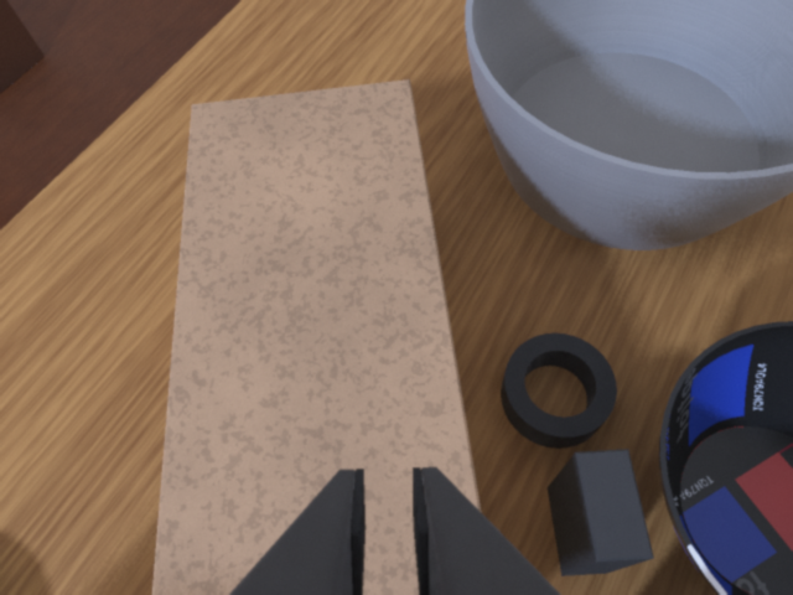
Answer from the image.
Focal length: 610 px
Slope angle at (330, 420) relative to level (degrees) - 0°
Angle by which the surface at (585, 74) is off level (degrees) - 0°
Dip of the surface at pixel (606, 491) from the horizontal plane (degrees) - 0°
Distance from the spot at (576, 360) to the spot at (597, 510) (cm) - 9.0 centimeters
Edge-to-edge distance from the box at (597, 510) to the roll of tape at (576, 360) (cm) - 1.7 centimeters
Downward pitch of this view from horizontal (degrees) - 61°
